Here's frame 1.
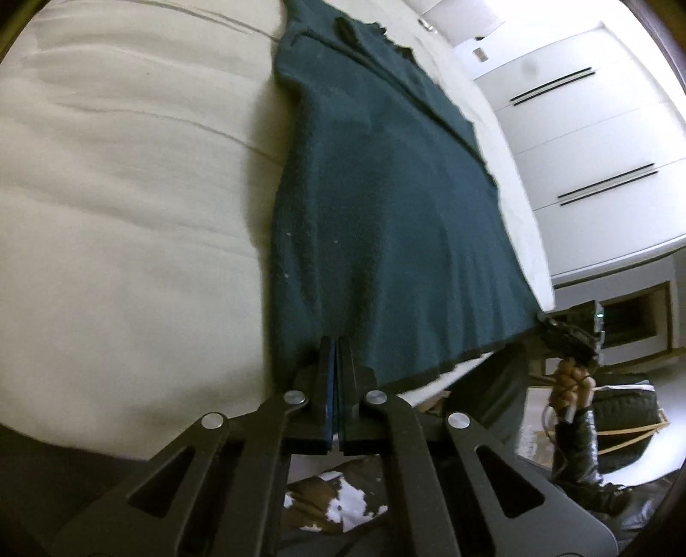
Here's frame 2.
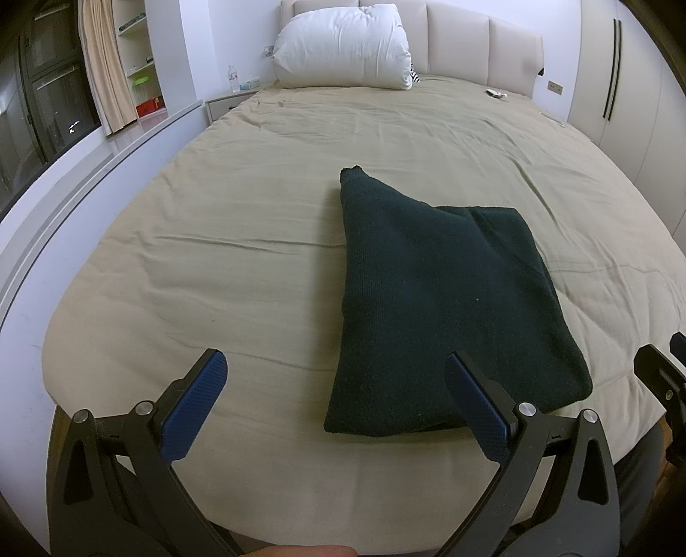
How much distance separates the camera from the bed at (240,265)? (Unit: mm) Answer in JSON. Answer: {"result_mm": 297}
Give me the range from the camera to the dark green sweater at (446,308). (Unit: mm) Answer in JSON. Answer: {"result_mm": 225}
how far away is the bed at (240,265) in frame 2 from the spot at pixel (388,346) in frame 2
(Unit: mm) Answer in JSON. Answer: {"result_mm": 192}
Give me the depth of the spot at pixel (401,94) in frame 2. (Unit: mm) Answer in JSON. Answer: {"result_mm": 861}
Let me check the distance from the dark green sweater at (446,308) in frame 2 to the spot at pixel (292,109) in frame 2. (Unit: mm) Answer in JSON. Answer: {"result_mm": 777}
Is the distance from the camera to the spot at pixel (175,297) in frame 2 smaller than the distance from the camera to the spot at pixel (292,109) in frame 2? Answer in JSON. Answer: {"result": true}
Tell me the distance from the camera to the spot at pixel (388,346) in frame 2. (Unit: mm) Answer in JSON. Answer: {"result_mm": 202}
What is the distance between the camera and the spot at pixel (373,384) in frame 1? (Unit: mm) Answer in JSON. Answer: {"result_mm": 86}
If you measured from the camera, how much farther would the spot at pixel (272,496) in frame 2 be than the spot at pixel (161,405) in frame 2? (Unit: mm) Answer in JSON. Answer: {"result_mm": 85}
